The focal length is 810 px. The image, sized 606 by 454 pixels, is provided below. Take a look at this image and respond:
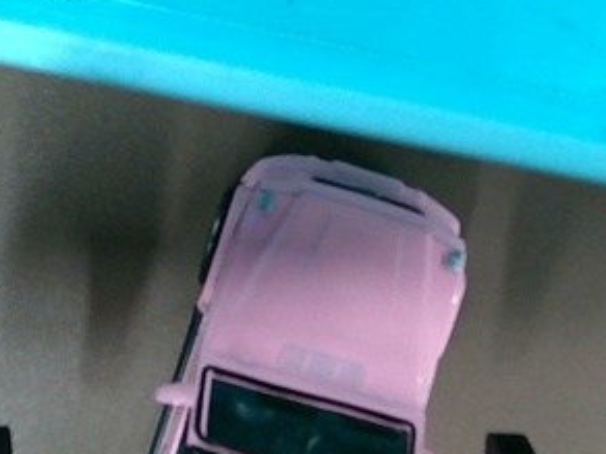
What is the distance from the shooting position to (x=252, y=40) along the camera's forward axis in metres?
0.17

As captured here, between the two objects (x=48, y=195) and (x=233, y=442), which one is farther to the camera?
(x=48, y=195)

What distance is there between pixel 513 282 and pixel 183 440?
87 millimetres

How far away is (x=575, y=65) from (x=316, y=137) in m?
0.06

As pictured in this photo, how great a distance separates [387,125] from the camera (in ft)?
0.33

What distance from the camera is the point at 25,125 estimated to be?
0.566 ft

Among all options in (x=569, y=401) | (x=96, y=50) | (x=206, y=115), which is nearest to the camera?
(x=96, y=50)

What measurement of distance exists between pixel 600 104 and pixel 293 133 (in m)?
0.07

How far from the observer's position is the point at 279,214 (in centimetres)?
15.5

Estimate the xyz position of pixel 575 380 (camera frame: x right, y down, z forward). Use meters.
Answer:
(0.066, 0.037, 0.197)

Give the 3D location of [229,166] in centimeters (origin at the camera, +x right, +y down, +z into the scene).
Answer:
(-1.6, -1.4, 17.9)

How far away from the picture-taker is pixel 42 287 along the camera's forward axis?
18.1 cm

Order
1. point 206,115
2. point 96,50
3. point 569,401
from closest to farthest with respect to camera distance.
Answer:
point 96,50 < point 206,115 < point 569,401

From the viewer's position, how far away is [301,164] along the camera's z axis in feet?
0.53

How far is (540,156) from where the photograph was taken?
0.10 m

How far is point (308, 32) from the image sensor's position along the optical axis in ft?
0.57

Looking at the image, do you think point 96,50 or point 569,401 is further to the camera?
point 569,401

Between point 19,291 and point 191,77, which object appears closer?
point 191,77

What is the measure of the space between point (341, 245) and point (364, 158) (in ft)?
0.10

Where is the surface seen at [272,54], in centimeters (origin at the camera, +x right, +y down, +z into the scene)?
(-0.5, -3.0, 13.8)

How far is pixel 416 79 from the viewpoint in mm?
174

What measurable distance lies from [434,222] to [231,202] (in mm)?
41

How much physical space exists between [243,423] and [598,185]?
100 millimetres
